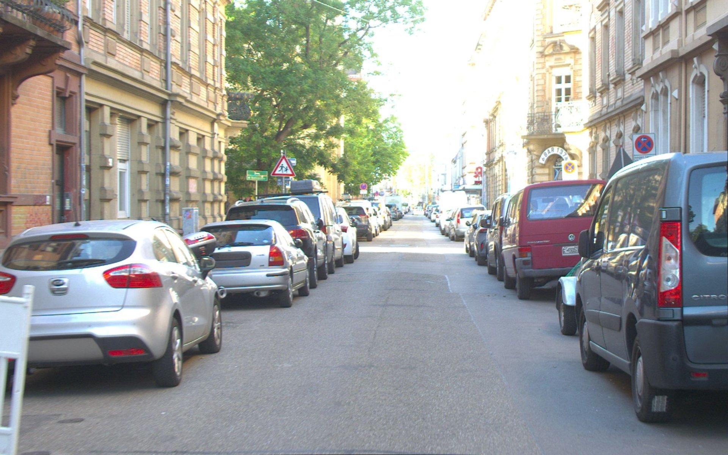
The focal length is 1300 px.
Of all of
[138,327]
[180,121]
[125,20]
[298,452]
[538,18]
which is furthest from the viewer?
[538,18]

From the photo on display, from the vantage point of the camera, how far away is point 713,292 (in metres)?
8.55

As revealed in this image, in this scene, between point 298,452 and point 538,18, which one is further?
point 538,18

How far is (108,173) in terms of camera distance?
2683 centimetres

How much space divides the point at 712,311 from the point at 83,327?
16.3 ft

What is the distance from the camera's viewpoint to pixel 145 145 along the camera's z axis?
30509 mm

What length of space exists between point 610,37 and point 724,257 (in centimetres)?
3226

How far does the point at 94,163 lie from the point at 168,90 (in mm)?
6769

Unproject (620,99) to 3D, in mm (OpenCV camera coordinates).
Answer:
(7488, -3538, 37637)

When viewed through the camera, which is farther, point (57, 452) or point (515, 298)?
point (515, 298)

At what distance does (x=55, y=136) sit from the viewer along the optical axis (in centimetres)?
2255

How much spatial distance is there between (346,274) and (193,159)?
898 centimetres

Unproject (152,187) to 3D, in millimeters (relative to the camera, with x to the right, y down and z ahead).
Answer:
(-4923, -836, 30543)

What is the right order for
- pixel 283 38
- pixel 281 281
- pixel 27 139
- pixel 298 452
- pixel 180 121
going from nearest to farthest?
pixel 298 452 < pixel 281 281 < pixel 27 139 < pixel 180 121 < pixel 283 38

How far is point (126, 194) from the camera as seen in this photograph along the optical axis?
28178mm

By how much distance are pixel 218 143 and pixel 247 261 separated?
20.1 m

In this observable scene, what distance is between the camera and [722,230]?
8.64 m

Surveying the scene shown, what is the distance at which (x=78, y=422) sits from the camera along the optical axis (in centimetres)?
949

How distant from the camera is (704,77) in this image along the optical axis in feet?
85.8

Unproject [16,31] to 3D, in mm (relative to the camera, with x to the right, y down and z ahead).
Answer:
(-4908, -2710, 18502)

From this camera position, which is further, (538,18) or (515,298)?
(538,18)

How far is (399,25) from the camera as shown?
170 ft

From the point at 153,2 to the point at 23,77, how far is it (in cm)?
1031
